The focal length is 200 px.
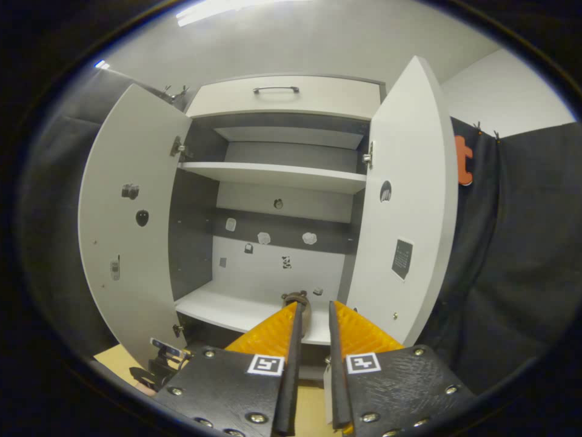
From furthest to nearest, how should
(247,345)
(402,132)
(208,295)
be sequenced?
1. (208,295)
2. (402,132)
3. (247,345)

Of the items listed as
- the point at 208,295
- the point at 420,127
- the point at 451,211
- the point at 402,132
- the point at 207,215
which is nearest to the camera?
the point at 451,211

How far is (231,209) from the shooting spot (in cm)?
70.8

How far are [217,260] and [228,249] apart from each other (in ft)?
0.243

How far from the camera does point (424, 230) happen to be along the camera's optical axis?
0.464 ft

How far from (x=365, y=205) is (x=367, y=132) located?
0.246 metres

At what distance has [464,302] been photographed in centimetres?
60.9

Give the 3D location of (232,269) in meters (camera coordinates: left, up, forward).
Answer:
(0.233, -0.224, 0.717)

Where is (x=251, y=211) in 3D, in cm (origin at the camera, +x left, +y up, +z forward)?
(14.6, 2.9, 70.3)

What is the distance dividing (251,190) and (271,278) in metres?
0.375

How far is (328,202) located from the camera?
2.189 feet

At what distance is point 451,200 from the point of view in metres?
0.113

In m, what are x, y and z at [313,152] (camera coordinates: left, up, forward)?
(-0.075, 0.270, 0.664)

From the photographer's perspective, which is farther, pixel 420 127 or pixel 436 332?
pixel 436 332

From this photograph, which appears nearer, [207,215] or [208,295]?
[208,295]

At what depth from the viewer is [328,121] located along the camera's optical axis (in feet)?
1.364

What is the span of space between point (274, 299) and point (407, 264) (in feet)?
1.886

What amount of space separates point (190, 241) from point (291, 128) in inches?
19.63

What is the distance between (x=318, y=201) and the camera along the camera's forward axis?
0.673 meters

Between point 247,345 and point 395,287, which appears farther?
point 395,287

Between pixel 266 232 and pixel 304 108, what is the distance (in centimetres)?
48.0

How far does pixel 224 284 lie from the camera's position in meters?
0.695

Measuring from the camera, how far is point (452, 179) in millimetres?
113
